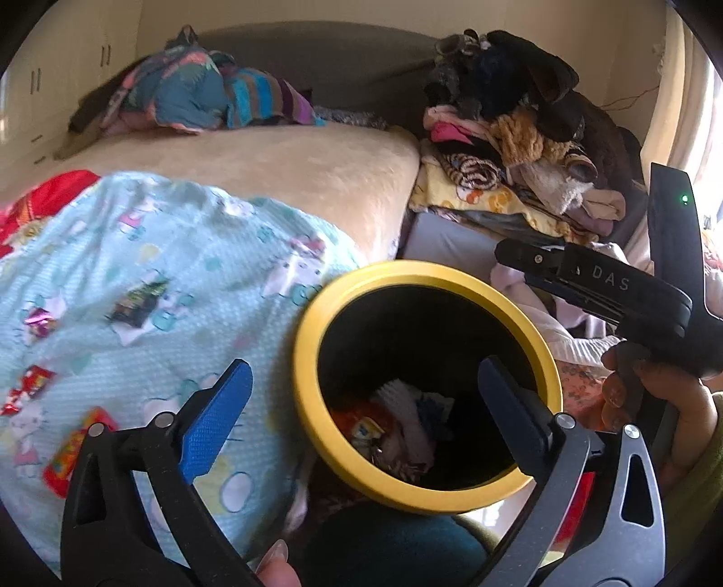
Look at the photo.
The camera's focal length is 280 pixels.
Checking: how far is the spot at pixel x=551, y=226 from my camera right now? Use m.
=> Roughly 0.840 metres.
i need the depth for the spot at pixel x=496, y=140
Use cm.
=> Approximately 78.7 centimetres.
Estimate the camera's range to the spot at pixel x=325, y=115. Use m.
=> That's 1.153 metres.
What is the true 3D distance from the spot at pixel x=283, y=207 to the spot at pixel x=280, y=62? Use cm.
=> 148.4 centimetres or so.
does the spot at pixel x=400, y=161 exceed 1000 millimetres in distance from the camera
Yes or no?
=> No
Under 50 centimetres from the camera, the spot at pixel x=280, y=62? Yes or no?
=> No
